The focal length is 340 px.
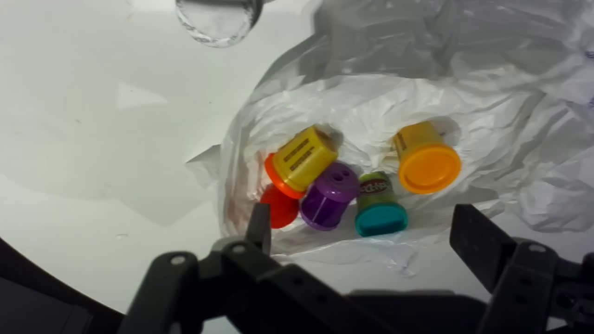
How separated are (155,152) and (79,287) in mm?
310

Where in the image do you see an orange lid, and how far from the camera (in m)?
[429, 167], 0.290 m

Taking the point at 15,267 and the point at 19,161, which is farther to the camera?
the point at 15,267

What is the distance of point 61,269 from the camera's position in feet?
1.542

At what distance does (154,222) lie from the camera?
408 millimetres

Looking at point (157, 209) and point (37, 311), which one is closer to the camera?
point (157, 209)

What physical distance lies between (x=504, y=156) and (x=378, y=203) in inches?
5.06

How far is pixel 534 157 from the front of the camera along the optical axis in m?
0.282

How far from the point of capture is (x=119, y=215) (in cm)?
39.9

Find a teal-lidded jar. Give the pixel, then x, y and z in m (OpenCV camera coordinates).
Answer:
(381, 218), at (0.080, 0.048, 0.327)

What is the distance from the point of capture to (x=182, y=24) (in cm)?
25.5

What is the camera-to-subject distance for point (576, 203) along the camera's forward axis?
268 mm

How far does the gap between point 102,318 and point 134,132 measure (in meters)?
2.337

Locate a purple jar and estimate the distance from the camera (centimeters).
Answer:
(329, 197), 32.2 centimeters

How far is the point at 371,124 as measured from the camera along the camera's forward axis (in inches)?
12.36

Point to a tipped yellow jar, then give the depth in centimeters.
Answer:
(304,157), 29.7 centimeters

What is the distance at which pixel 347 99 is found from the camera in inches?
11.08

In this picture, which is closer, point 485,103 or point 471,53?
point 471,53

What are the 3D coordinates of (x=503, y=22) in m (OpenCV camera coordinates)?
(0.134, -0.096, 0.223)

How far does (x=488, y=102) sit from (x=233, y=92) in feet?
0.738

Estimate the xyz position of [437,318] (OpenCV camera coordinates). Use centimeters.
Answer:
(3.5, 3.8, 8.7)
